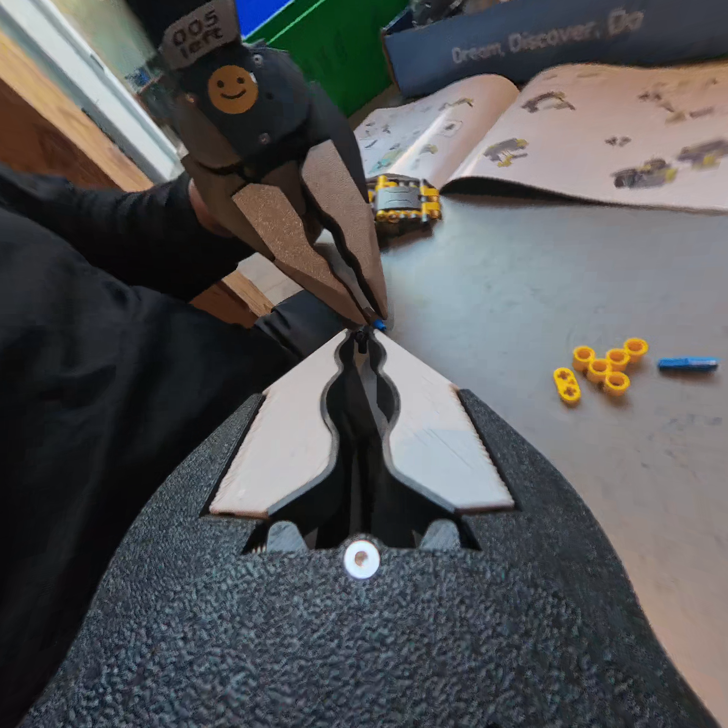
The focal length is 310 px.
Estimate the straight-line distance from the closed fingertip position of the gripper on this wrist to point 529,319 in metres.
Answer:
0.087

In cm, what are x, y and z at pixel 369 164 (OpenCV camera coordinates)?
(0.6, -19.9, 30.5)

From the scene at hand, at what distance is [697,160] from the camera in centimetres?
16.4

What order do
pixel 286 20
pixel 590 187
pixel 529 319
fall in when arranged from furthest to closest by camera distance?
pixel 286 20, pixel 590 187, pixel 529 319

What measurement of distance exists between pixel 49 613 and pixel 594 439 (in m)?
0.222

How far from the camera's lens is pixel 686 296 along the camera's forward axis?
0.134 m

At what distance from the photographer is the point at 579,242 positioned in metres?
0.170

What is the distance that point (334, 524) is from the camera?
0.481 feet

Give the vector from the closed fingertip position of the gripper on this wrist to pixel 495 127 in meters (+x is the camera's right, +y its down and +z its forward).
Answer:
(0.103, -0.170, 0.085)

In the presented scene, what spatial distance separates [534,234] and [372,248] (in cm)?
10.1

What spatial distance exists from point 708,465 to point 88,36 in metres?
6.481

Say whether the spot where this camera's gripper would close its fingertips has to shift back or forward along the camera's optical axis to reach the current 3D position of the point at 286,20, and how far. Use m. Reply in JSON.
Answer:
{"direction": "forward", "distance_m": 0.307}

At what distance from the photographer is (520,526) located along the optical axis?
0.061 metres

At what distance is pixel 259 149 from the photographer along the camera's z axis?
162mm

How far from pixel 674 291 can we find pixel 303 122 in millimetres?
200

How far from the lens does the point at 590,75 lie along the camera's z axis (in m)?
0.221

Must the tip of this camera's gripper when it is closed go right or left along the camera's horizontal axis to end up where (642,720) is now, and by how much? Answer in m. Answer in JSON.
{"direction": "right", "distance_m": 0.034}

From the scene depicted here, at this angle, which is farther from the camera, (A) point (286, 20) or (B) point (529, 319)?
(A) point (286, 20)

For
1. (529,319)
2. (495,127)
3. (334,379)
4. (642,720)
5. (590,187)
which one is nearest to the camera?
(642,720)

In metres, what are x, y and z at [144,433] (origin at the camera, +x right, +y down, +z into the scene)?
(-0.114, 0.036, 0.158)

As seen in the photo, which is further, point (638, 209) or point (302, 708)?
point (638, 209)

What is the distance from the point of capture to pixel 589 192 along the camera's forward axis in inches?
7.11

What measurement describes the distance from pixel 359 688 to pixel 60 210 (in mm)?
405

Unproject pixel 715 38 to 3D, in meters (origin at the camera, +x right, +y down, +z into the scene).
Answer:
(0.219, -0.202, 0.190)

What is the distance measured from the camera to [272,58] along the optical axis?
6.40 inches

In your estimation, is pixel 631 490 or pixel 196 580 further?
pixel 631 490

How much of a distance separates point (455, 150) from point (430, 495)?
0.281m
